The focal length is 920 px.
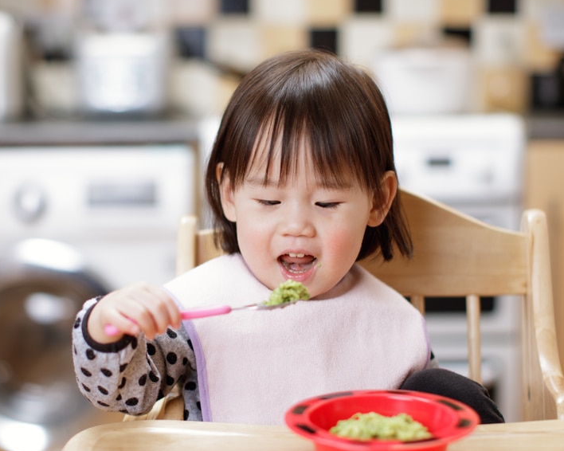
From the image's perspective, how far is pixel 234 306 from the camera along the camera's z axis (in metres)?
1.10

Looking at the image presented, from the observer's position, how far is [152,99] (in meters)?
2.45

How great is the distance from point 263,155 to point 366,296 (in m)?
0.25

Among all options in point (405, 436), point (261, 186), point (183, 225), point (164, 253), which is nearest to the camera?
point (405, 436)

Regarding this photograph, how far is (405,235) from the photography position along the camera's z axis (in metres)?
1.21

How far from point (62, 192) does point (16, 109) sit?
1.76 ft

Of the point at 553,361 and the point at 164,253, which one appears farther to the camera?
the point at 164,253

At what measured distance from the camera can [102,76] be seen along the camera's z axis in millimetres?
2455

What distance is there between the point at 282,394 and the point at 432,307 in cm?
112

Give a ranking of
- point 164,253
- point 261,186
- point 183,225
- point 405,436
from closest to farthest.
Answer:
1. point 405,436
2. point 261,186
3. point 183,225
4. point 164,253

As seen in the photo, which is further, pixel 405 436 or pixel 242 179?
pixel 242 179

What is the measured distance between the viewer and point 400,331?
44.6 inches

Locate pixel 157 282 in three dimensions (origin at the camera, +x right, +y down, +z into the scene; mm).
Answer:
(-281, 129, 2081)

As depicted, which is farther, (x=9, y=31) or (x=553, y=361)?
(x=9, y=31)

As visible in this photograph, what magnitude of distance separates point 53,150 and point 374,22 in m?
1.12

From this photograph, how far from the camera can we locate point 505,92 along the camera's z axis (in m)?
2.69

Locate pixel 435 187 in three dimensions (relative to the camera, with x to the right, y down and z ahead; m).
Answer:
(0.35, -0.09, 2.09)

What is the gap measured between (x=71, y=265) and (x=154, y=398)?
1104 mm

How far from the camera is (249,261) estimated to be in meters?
1.08

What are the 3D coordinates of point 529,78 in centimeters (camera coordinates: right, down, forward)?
(74, -44, 273)

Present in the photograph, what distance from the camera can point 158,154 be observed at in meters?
2.08

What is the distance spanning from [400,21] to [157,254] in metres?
1.13

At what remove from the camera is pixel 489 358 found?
209cm
